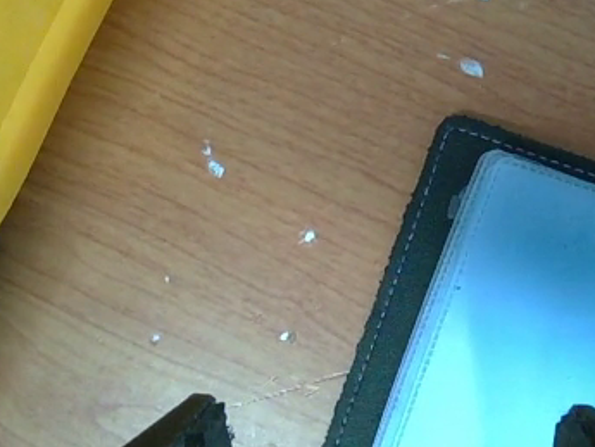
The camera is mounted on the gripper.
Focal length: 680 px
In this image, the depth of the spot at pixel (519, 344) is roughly 0.154 m.
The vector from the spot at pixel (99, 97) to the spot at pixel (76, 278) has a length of 0.051 m.
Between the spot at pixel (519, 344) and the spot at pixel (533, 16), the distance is 0.080 m.
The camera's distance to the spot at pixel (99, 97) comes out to 0.196 m.
